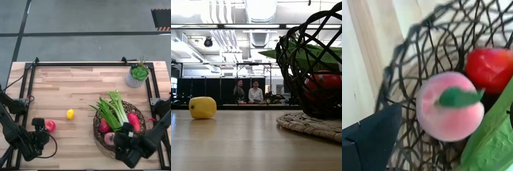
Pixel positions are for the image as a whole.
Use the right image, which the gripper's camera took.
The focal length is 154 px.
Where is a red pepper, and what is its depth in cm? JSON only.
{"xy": [495, 69], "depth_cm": 19.4}
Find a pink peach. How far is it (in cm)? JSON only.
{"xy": [450, 111], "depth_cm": 15.2}
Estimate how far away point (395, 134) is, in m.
0.095
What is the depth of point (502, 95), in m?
0.175
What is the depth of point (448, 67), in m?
0.253
